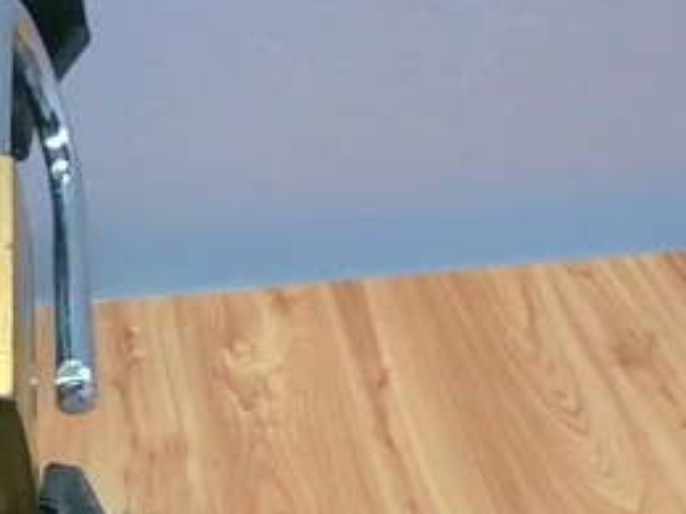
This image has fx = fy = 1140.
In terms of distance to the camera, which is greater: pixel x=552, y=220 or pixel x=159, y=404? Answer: pixel x=552, y=220
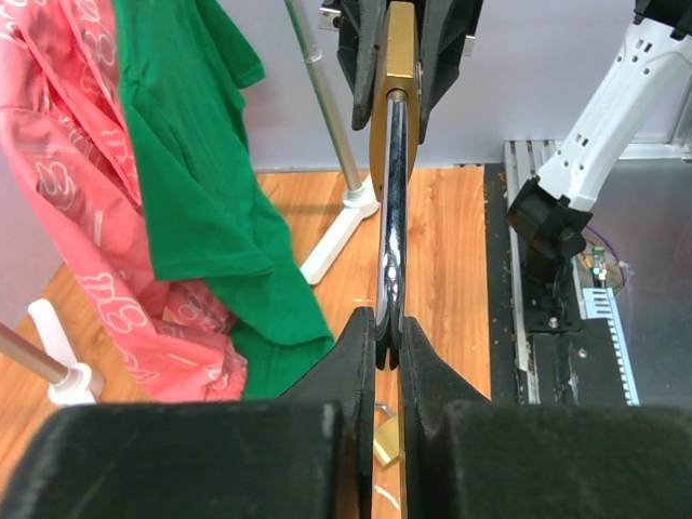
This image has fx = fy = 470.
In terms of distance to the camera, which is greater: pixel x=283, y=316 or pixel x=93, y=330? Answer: pixel x=93, y=330
